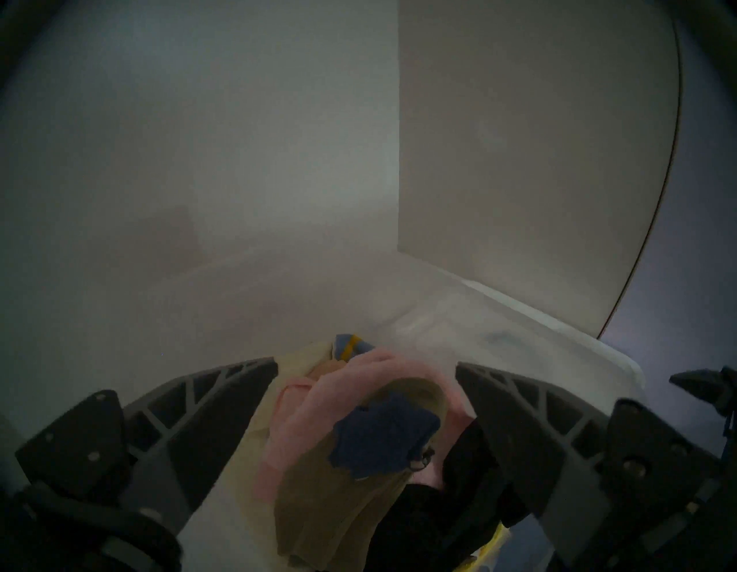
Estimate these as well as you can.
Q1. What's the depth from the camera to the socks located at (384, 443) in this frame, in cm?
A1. 21.5

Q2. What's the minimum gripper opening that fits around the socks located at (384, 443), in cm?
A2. 7.2

